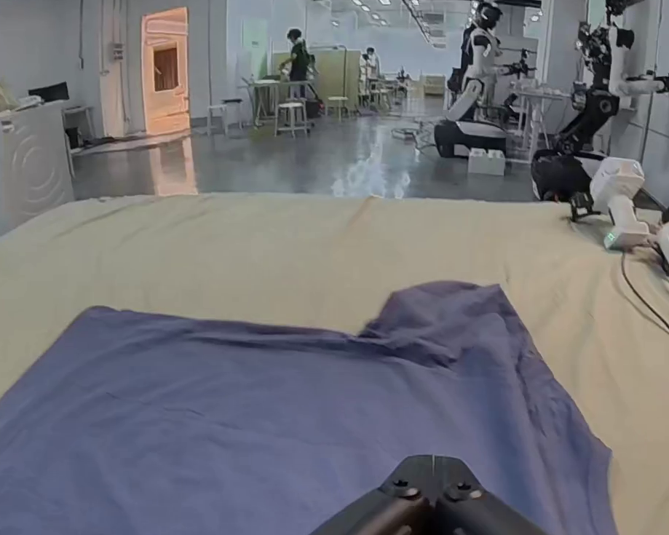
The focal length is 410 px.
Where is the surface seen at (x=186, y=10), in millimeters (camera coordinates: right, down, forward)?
(-2788, -4324, 6108)

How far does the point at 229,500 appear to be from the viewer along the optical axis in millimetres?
298

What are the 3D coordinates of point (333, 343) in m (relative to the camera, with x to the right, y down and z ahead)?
(-0.003, 0.086, 0.471)

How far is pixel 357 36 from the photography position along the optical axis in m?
6.322

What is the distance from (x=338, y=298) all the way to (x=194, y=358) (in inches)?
8.39

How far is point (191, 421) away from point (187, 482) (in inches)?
2.85

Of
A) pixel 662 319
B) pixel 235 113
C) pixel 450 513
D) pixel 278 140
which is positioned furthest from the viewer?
pixel 235 113

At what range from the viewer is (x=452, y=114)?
3.763 metres

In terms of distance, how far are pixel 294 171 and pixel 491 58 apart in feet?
6.919

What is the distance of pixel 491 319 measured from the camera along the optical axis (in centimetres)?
45.9

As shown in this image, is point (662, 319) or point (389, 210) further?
point (389, 210)

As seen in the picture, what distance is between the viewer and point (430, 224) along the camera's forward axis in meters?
0.833

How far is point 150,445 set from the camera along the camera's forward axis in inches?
13.87

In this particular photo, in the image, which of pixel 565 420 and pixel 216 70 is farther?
pixel 216 70

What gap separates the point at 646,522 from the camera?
21.5 cm

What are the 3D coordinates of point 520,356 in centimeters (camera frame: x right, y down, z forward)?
(20.3, 10.0, 41.7)

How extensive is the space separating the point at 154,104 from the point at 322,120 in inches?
127.76

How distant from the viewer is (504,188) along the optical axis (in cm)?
287.1

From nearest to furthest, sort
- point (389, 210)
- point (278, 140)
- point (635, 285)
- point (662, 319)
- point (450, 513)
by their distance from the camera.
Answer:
point (450, 513)
point (662, 319)
point (635, 285)
point (389, 210)
point (278, 140)

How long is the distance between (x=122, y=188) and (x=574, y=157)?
386.3 cm

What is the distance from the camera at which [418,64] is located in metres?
6.062

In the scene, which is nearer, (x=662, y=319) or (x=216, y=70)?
(x=662, y=319)

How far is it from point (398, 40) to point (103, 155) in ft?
16.119
